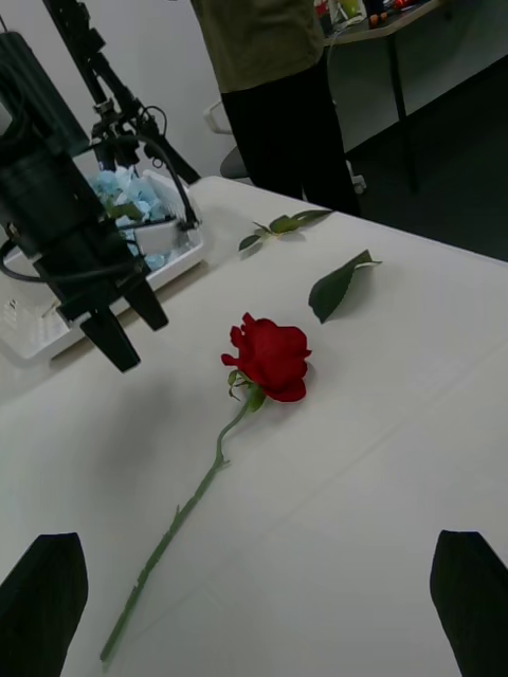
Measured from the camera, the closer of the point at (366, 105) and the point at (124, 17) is the point at (124, 17).
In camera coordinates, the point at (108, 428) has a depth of 48.3 centimeters.
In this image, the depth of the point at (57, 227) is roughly 34.5 centimeters.
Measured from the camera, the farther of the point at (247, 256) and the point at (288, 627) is the point at (247, 256).
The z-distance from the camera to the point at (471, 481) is 28.5 centimeters.
